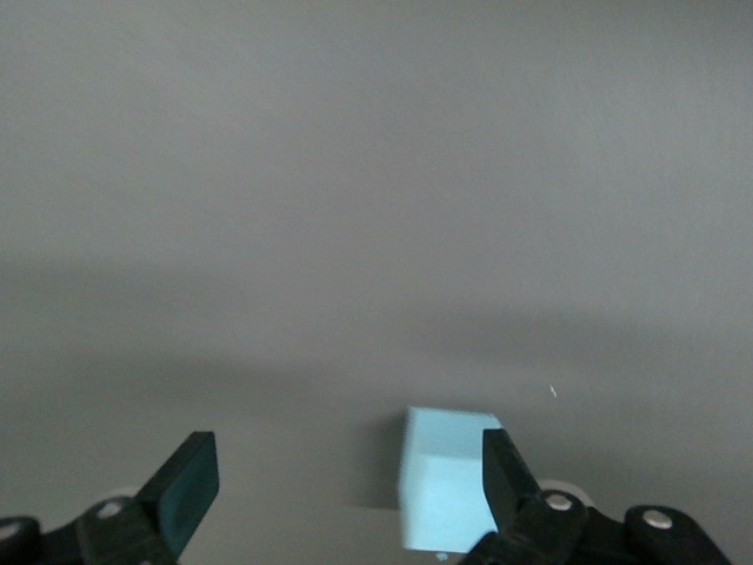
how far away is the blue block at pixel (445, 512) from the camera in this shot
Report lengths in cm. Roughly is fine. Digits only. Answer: 27
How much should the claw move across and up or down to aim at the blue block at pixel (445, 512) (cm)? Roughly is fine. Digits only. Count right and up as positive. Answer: [5, -8]
